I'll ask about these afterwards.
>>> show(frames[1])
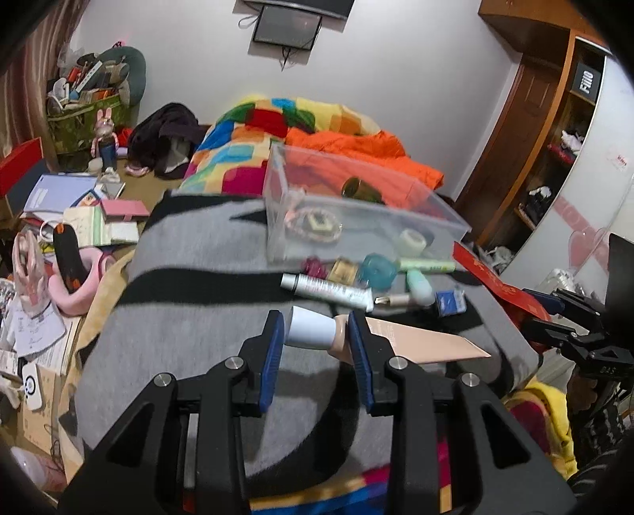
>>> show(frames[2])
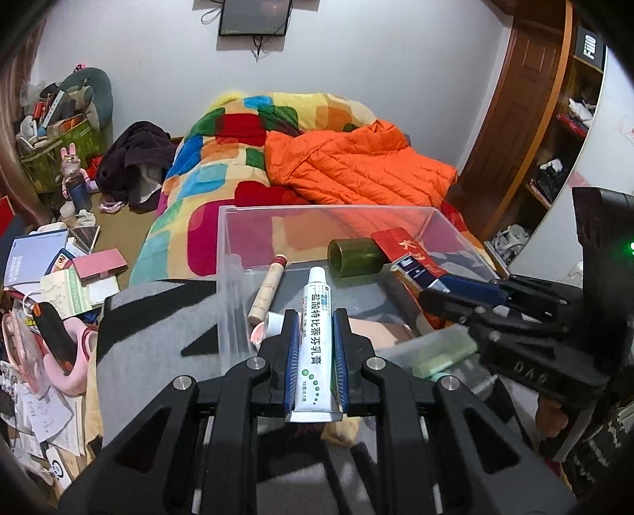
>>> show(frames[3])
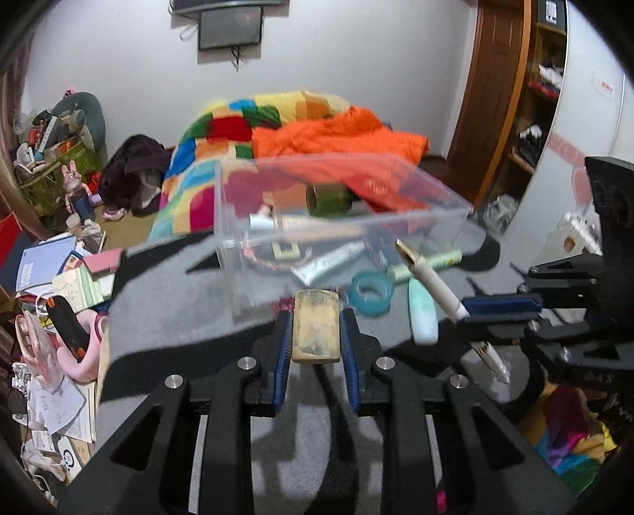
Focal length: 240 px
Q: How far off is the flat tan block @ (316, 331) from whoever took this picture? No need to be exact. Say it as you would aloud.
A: Twelve centimetres.
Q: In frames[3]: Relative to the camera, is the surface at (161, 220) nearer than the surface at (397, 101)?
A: Yes.
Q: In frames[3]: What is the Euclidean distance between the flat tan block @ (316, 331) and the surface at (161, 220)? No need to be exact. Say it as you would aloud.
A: Fifty-one centimetres.
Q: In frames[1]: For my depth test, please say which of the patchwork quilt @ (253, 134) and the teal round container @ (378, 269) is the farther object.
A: The patchwork quilt.
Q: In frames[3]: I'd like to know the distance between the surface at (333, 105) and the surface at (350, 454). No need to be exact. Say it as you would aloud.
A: One hundred three centimetres.
